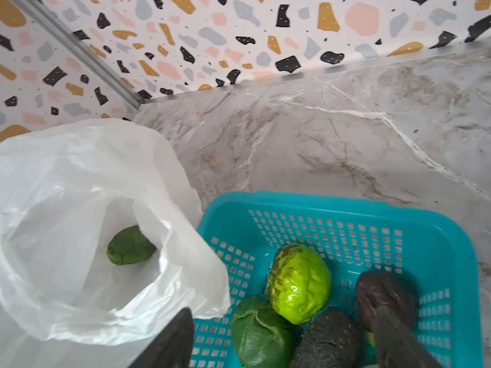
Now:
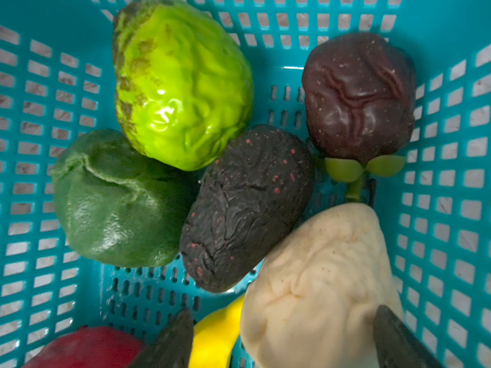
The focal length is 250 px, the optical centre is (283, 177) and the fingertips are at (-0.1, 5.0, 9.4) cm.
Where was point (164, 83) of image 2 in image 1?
[296, 285]
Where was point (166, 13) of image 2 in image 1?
[300, 256]
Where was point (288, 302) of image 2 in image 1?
out of view
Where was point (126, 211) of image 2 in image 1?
[269, 344]
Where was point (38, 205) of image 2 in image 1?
[217, 329]
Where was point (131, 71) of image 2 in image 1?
[283, 278]
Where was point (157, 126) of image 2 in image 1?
[289, 302]
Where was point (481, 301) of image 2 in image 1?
out of view
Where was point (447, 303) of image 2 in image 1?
out of view
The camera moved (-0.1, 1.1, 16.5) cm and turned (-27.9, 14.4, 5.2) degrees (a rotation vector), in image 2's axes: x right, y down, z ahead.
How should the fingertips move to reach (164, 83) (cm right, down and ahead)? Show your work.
In image 1: (296, 285)
Lens distortion: small, but non-square pixels can throw off triangulation
Depth ≈ 10.7 cm
Right of the camera ≈ -5.1 cm
Down from the camera ≈ -3.8 cm
Offset = (right, down, depth) − fingertips = (-5.1, -3.8, 10.7) − (-0.1, 5.0, 9.4) = (-5.0, -8.8, 1.3) cm
Is that point where the fingertips would close? no
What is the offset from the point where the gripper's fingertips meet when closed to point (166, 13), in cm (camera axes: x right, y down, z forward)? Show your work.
In image 1: (300, 256)
Lens distortion: small, but non-square pixels can throw off triangulation
Depth ≈ 10.9 cm
Right of the camera ≈ -5.1 cm
Down from the camera ≈ -6.7 cm
Offset = (right, down, depth) − fingertips = (-5.1, -6.7, 10.9) − (-0.1, 5.0, 9.4) = (-5.0, -11.7, 1.5) cm
Is that point where the fingertips would close? no
